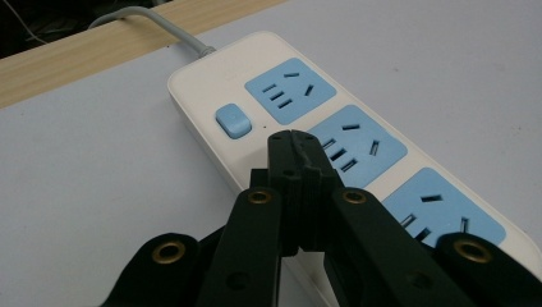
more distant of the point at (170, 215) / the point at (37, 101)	The point at (37, 101)
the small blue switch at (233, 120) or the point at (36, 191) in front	The small blue switch at (233, 120)
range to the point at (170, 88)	0.142 meters
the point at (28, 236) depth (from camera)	0.134 meters
